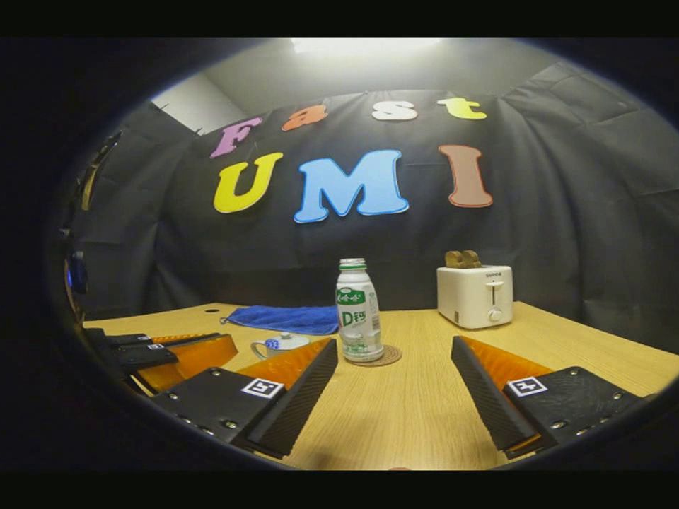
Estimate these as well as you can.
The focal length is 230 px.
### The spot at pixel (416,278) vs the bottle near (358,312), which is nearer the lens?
bottle near (358,312)

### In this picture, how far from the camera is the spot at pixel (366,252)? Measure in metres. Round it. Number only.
0.69

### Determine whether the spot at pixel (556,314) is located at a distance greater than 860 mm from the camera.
no

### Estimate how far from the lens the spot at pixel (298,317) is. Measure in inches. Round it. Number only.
21

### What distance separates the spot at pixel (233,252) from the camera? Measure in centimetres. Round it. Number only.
84

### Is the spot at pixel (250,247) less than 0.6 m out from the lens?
no

